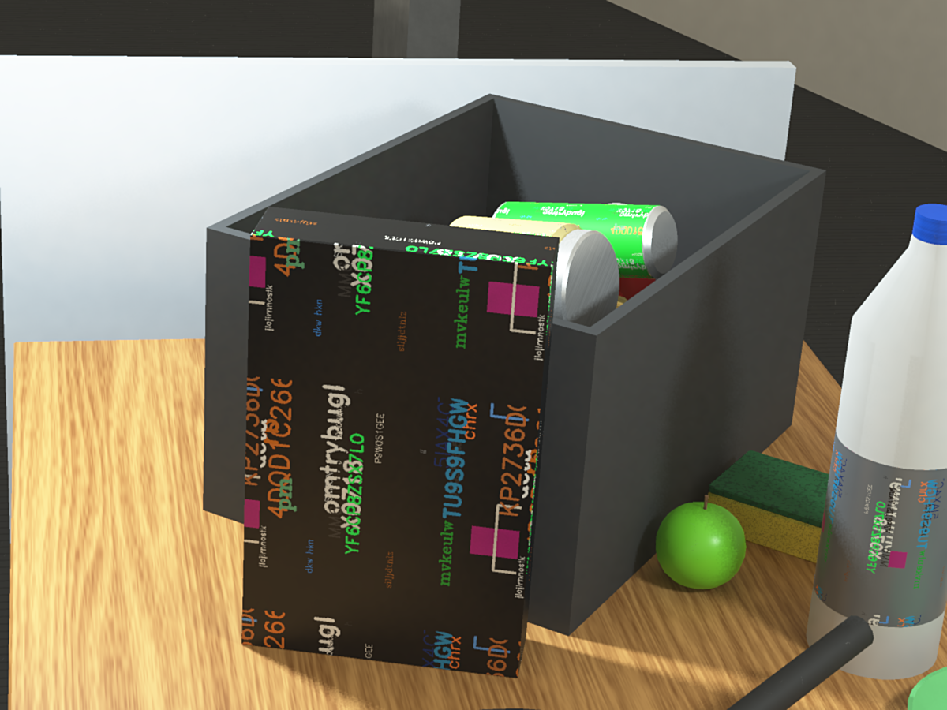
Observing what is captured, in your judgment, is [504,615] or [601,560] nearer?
[504,615]

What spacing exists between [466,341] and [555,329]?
8.8 centimetres

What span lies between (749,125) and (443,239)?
74.4 centimetres

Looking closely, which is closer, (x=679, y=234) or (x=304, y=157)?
(x=679, y=234)

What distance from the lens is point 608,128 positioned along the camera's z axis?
1752 mm

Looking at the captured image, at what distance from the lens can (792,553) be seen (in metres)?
1.563

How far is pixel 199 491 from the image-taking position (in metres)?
1.600

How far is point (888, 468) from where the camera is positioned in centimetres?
136.2

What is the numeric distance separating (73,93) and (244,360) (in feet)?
1.496

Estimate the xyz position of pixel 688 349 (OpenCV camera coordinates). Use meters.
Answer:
(0.150, -0.004, 1.509)

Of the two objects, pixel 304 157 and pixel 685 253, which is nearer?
pixel 685 253

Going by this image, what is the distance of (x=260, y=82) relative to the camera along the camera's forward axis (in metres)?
1.883

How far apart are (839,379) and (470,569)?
2.261 meters

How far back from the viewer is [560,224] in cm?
145.7

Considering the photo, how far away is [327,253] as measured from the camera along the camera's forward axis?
1.293 metres

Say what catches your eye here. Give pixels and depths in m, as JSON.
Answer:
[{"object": "bottle", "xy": [892, 468], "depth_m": 1.361}]

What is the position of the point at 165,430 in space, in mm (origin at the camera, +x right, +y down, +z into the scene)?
(-241, 59, 1689)

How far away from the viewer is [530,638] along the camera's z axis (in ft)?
4.727
